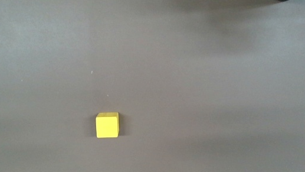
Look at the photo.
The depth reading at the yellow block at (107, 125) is 527 mm.
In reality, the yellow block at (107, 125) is 55 mm wide.
